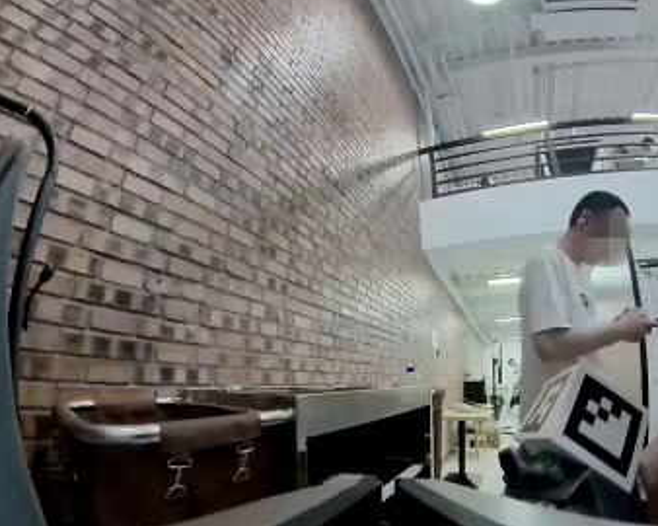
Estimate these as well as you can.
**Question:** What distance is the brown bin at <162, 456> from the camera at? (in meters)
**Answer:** About 0.294 m.

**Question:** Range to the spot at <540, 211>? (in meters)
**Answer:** About 2.616 m.

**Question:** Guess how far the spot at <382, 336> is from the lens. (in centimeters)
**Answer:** About 196.0 cm.

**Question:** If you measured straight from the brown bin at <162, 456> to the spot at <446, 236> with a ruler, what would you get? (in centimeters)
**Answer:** About 319.7 cm.

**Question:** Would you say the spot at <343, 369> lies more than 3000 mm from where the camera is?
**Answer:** No.

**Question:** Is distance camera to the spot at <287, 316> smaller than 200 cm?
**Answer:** Yes.

